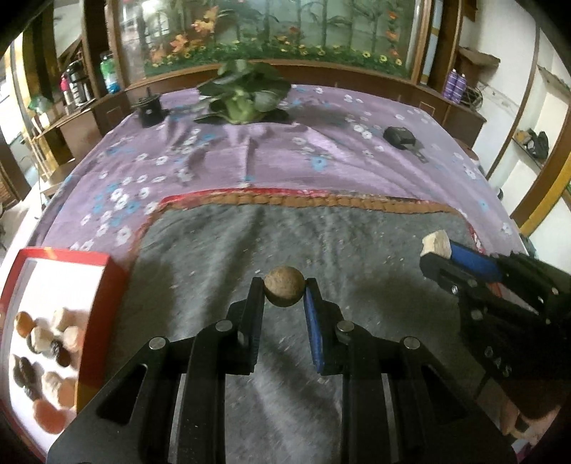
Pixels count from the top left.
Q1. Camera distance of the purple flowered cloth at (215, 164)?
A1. Approximately 27.5 cm.

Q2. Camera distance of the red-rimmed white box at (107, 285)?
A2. Approximately 13.7 cm.

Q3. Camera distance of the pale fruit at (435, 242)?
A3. Approximately 13.2 cm.

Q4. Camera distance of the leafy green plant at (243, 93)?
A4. Approximately 29.8 cm.

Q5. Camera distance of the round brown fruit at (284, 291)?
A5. Approximately 10.5 cm.

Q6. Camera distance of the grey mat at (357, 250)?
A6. Approximately 19.3 cm.

